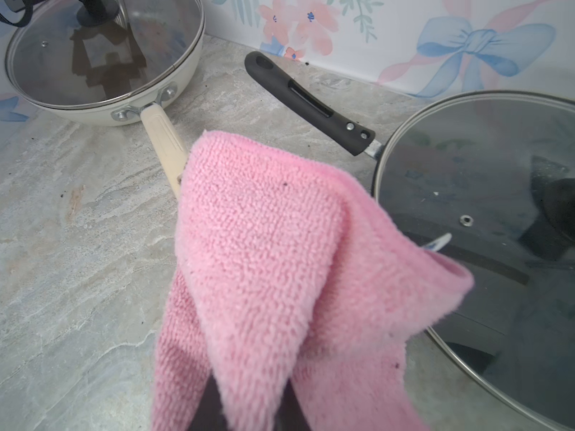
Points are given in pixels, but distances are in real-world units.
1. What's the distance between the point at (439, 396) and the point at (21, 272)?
20.9 in
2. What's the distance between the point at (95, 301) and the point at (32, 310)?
3.3 in
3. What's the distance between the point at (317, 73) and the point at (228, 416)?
19.3 in
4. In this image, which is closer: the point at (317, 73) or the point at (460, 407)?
the point at (460, 407)
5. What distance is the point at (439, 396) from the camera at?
10.9 in
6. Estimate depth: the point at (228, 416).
2.4 in
